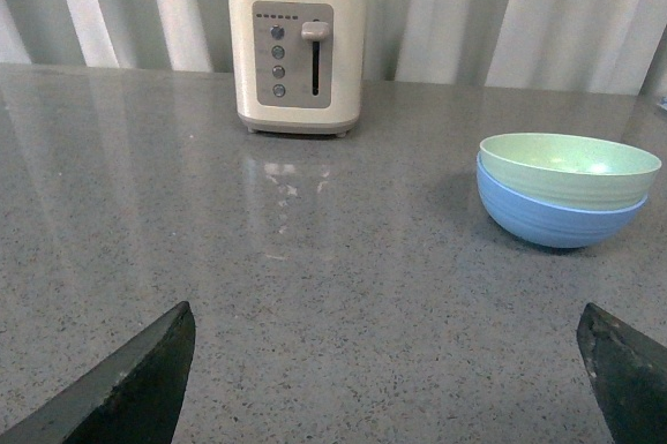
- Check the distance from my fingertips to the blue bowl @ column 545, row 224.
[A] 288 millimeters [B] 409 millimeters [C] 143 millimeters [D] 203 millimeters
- A
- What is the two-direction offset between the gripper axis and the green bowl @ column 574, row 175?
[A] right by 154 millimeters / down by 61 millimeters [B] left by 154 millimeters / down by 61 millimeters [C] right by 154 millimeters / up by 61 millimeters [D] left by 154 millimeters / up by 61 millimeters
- A
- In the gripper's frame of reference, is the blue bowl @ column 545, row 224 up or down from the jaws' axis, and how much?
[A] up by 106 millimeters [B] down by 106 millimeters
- B
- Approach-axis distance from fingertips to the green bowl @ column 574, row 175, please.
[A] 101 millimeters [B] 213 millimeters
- B
